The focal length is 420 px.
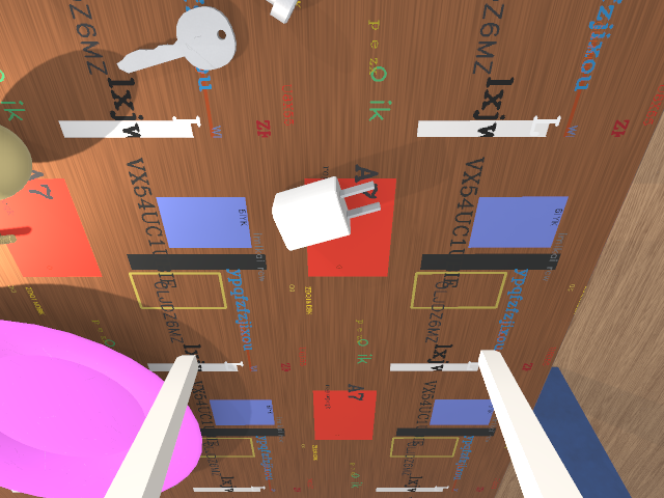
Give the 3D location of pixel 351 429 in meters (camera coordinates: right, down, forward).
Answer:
(0.016, 0.152, 0.354)

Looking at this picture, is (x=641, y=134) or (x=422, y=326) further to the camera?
(x=422, y=326)

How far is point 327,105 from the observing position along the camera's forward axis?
0.204 metres

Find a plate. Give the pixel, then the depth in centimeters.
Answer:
[75,414], 33.6 centimeters

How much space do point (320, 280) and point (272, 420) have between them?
6.03 inches

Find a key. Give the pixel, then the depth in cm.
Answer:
[191,43], 18.6 cm

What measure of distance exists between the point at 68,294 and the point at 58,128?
11.3cm

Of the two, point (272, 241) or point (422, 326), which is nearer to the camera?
point (272, 241)

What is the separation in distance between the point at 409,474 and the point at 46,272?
34.6 cm

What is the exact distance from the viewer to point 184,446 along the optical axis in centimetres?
34.2

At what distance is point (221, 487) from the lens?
40.8cm

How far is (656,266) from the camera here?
1280 millimetres

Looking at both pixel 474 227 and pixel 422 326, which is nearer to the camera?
pixel 474 227

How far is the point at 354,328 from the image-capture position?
0.289 metres

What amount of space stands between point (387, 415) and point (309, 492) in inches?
5.58

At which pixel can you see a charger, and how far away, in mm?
[317,212], 209 mm

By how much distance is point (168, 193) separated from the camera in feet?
0.757

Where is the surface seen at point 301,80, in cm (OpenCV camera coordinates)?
(-1.4, -7.9, 19.8)

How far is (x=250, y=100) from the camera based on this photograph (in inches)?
7.99

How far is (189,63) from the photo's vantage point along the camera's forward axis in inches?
7.63
